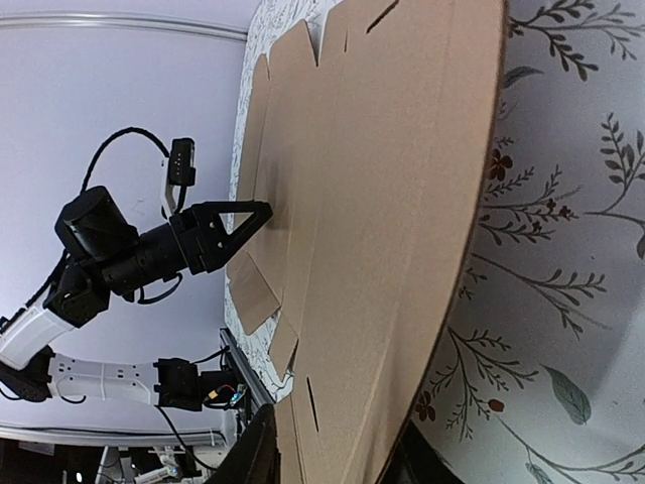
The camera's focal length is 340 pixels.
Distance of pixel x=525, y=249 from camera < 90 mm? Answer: No.
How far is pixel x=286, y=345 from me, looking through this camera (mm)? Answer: 335 mm.
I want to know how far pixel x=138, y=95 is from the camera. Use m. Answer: 0.669 m.
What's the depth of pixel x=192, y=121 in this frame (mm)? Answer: 725 mm.
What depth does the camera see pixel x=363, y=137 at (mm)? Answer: 205 mm.
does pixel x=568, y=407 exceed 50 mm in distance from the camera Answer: Yes.
